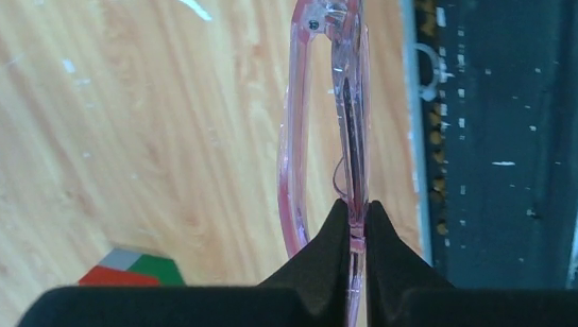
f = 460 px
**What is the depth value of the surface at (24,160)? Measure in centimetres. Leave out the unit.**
38.7

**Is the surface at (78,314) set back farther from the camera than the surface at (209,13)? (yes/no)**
no

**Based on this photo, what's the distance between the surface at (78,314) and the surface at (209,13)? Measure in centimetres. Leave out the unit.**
20.9

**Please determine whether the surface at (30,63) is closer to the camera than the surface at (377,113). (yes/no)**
no

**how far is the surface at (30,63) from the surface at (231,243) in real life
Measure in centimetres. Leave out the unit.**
17.1

